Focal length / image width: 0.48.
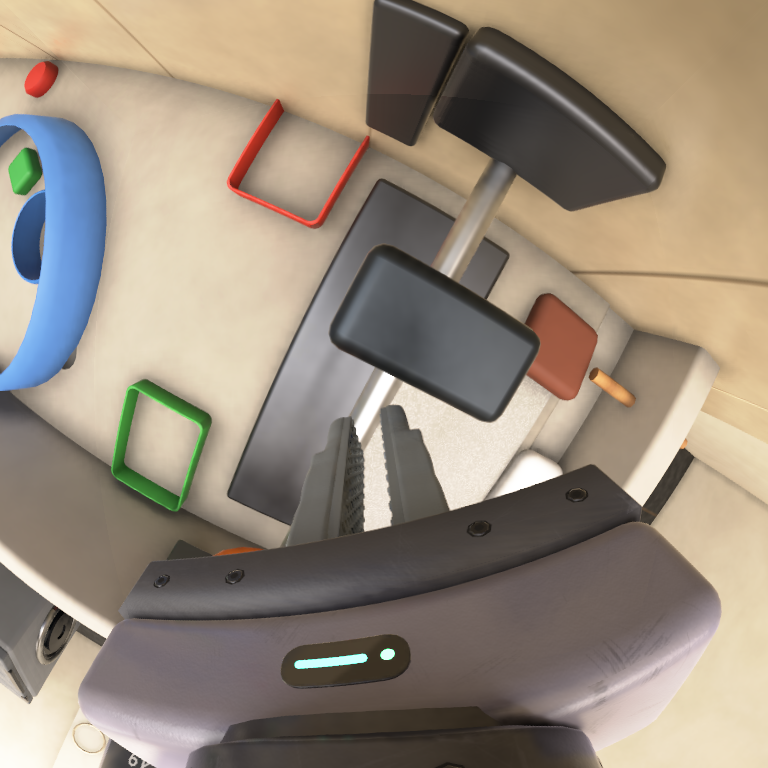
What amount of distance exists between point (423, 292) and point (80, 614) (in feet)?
1.246

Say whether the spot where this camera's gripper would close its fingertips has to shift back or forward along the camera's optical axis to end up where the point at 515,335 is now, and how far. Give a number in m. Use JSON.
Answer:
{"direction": "back", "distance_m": 0.031}

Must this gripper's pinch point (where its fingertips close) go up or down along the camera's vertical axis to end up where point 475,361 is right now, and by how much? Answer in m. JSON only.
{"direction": "up", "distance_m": 0.034}

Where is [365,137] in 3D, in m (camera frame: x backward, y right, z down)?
(-0.282, -0.017, -0.223)

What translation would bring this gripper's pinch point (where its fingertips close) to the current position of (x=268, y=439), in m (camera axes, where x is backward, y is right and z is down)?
(-0.183, -0.114, 0.033)

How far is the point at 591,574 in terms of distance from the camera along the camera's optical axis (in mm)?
44

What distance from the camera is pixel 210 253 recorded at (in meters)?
0.325

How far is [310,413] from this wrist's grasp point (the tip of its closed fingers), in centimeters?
19.1

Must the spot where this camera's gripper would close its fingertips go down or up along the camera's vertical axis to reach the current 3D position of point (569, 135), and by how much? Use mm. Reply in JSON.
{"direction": "up", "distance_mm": 137}

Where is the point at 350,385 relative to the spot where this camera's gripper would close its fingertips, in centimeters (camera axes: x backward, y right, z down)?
(-17.4, -2.6, -2.3)

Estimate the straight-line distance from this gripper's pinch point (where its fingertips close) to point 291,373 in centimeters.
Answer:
19.0

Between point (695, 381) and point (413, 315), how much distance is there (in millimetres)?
332

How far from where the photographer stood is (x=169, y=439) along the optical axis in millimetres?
374

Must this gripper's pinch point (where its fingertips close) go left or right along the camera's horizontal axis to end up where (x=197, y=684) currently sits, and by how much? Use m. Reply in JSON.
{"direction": "left", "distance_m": 0.022}

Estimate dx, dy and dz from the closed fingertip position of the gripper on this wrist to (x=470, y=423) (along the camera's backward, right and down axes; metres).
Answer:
(-0.194, 0.097, 0.017)

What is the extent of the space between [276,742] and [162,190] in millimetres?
428

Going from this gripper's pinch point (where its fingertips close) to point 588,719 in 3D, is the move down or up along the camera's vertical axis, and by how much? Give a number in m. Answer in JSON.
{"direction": "down", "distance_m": 0.021}

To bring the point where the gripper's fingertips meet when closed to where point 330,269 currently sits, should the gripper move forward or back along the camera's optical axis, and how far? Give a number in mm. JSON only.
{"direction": "forward", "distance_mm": 144}

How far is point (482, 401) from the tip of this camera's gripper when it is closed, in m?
0.058

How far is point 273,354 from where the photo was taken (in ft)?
1.173
